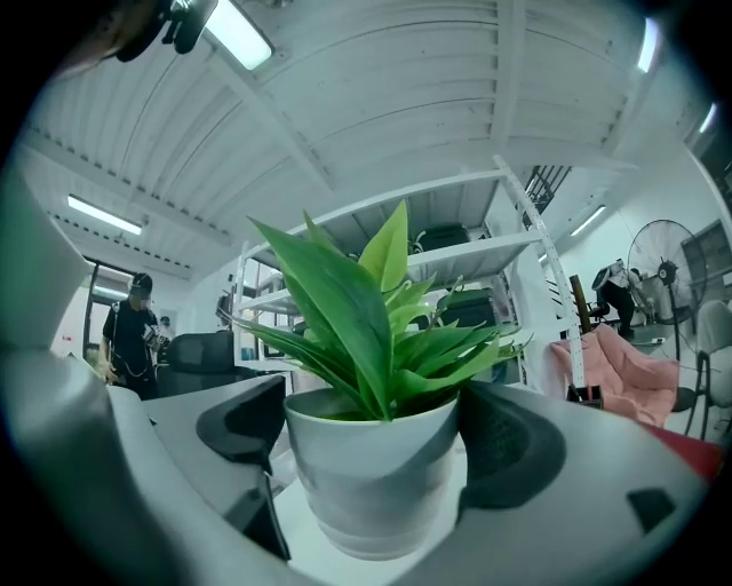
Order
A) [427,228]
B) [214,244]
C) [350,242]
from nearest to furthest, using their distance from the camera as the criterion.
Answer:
1. [427,228]
2. [350,242]
3. [214,244]

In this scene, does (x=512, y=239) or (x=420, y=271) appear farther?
(x=420, y=271)

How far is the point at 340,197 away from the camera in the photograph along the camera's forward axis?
209.3cm

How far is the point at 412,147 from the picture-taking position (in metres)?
1.519

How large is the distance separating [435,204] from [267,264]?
152.2 centimetres

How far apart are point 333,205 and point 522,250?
7.166 feet

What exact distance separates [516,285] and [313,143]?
2.201 metres

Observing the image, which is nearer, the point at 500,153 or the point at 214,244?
the point at 500,153

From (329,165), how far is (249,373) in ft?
6.799

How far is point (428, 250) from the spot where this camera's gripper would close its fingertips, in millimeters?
921

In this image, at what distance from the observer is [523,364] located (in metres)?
0.946

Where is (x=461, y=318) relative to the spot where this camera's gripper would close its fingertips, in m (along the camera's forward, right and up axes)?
(0.674, 0.465, -0.069)

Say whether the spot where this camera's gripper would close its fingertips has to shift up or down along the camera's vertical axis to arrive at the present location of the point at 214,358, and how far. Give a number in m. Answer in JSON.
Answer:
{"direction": "down", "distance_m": 0.215}

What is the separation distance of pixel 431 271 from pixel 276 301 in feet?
3.543

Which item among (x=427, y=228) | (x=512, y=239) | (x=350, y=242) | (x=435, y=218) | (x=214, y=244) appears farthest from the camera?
(x=214, y=244)

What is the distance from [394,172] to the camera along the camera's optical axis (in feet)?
5.911

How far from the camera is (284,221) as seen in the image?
2363 mm

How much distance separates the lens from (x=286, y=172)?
1638 mm

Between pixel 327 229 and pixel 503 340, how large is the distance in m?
1.209

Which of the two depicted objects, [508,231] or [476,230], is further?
[476,230]

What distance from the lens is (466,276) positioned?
1.149 metres

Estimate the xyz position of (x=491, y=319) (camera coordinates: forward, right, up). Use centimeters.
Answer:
(73.5, 60.2, -12.8)

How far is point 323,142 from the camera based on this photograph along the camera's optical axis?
139.5 cm

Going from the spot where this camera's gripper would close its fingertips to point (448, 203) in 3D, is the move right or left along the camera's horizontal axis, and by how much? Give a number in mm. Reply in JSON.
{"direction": "right", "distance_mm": 549}

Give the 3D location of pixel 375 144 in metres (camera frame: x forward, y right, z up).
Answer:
(1.489, 0.088, 1.562)

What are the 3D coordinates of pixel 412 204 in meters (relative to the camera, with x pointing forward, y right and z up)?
(1.018, 0.287, 0.571)

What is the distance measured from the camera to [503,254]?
31.72 inches
